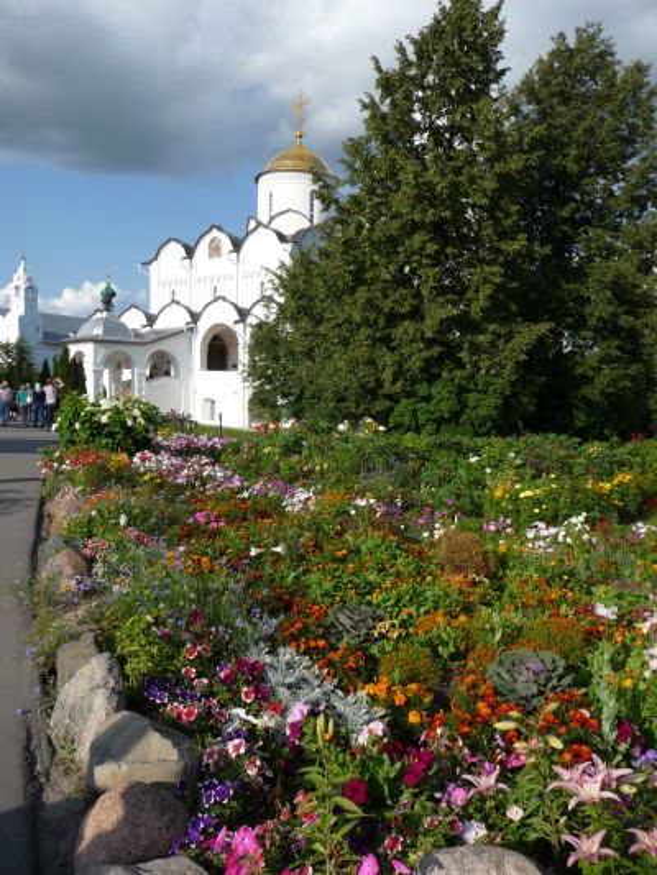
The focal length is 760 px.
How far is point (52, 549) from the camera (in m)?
6.207
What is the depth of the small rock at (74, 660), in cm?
402.7
